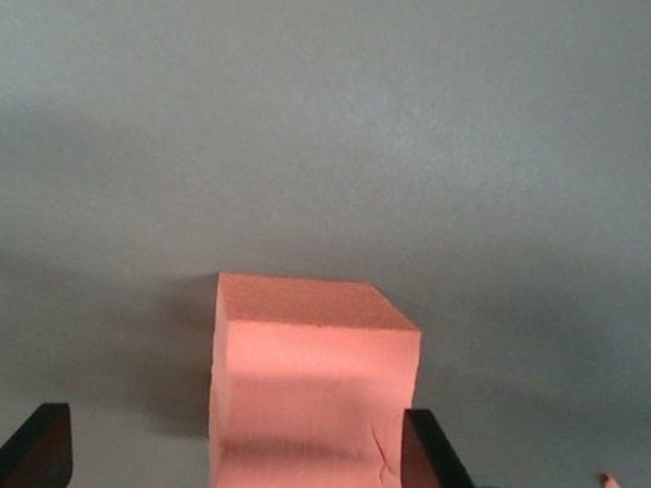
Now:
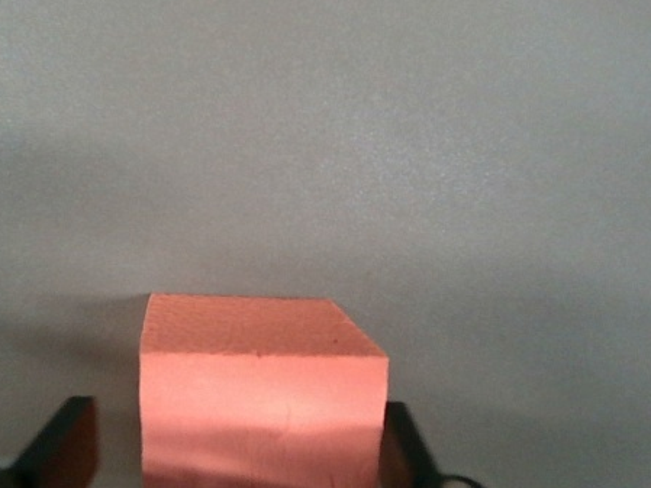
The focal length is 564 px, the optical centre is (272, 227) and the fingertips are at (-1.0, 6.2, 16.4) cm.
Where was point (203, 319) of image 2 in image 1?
[268, 295]
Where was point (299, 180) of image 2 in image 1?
[346, 180]
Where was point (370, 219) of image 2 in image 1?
[405, 216]
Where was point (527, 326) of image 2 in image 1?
[538, 312]
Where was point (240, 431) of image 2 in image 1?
[302, 387]
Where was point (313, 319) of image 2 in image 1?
[357, 299]
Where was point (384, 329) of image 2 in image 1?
[416, 310]
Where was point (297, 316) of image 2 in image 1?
[344, 296]
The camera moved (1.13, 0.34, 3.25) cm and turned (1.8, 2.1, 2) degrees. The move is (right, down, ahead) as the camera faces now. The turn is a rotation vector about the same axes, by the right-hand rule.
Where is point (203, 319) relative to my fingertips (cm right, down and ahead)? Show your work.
In image 1: (268, 295)
Lens distortion: small
Without the rotation = (268, 295) rotated by (-1.8, -2.1, -2) degrees = (250, 314)
Parallax in x = 250 - 203 = 47 px
Pixels from centre = 250 - 272 = -22 px
Depth = (focal length × move right - pixels from centre × move ahead) / parallax = (564 × 1.13 - (-22) × 3.25) / 47 = (637.32 - (-71.5)) / 47 = 708.82 / 47 = 15.1 cm
Right of the camera = (x - centre x) × depth / focal length = (203 - 272) × 15.1 / 564 = -1.8 cm
Down from the camera = (y - centre y) × depth / focal length = (319 - 227) × 15.1 / 564 = 2.5 cm
From the fingertips = (right, down, depth) - fingertips = (-1.8, 2.5, 15.1) - (-1.0, 6.2, 16.4) = (-0.8, -3.7, -1.3) cm
If I closed now, would that point be between the fingertips? no
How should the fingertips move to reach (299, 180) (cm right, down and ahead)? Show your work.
In image 1: (346, 180)
Lens distortion: small
Without the rotation = (346, 180) rotated by (-1.8, -2.1, -2) degrees = (324, 196)
Parallax in x = 324 - 299 = 25 px
Pixels from centre = 324 - 272 = 52 px
Depth = (focal length × move right - pixels from centre × move ahead) / parallax = (564 × 1.13 - 52 × 3.25) / 25 = (637.32 - 169) / 25 = 468.32 / 25 = 18.7 cm
Right of the camera = (x - centre x) × depth / focal length = (299 - 272) × 18.7 / 564 = 0.9 cm
Down from the camera = (y - centre y) × depth / focal length = (180 - 227) × 18.7 / 564 = -1.6 cm
From the fingertips = (right, down, depth) - fingertips = (0.9, -1.6, 18.7) - (-1.0, 6.2, 16.4) = (1.9, -7.8, 2.3) cm
If I closed now, would that point be between the fingertips? no
